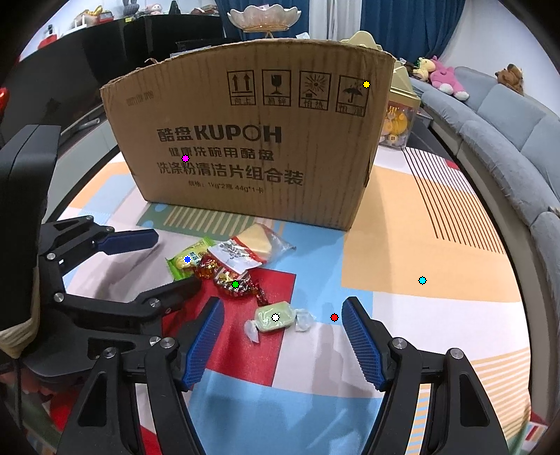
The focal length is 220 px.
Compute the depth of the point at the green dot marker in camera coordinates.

14.7 cm.

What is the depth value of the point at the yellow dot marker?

9.0 cm.

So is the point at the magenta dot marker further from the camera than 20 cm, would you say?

No.

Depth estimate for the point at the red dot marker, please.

14.7 cm.

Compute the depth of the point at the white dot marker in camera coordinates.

13.8 cm.

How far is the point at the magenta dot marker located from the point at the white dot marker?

14.5 cm.

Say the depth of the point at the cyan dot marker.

16.2 cm.

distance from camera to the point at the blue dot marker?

16.0 cm.

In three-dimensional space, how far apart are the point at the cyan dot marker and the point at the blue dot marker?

20.3 cm.

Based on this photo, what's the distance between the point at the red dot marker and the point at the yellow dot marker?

15.4 cm.

